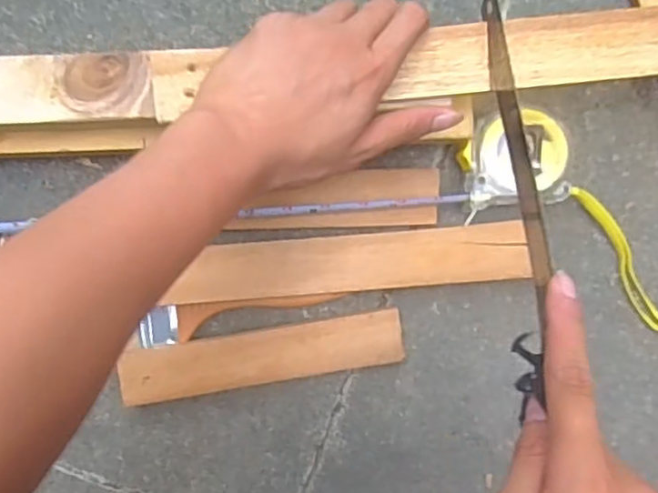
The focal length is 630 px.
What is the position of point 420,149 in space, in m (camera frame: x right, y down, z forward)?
(0.064, -0.069, 0.458)

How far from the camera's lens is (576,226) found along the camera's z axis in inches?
18.70

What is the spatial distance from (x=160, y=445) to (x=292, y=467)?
0.097m

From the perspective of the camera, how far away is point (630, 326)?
1.566 ft

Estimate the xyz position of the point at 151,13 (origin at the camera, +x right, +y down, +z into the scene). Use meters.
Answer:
(-0.128, -0.167, 0.438)

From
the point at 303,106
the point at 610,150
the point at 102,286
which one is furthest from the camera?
the point at 610,150

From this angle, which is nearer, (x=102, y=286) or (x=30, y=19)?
(x=102, y=286)

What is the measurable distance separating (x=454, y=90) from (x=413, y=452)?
25.8 cm

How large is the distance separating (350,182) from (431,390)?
0.533 feet

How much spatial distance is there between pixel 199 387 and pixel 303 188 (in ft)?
0.512

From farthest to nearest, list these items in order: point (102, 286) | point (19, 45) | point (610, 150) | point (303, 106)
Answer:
point (610, 150), point (19, 45), point (303, 106), point (102, 286)

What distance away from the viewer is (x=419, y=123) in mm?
370

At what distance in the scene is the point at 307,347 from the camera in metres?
0.435

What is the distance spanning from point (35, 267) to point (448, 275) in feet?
0.992

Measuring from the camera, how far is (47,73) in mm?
358

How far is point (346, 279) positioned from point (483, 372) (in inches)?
4.89

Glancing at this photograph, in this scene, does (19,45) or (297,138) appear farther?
(19,45)

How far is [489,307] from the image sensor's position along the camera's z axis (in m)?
0.465

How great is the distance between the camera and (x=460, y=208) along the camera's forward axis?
0.457 meters

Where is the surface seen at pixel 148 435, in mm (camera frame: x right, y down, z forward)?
(-131, 137, 442)

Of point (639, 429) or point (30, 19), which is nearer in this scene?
point (30, 19)

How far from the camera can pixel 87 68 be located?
360 mm

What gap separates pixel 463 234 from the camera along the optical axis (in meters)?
0.450
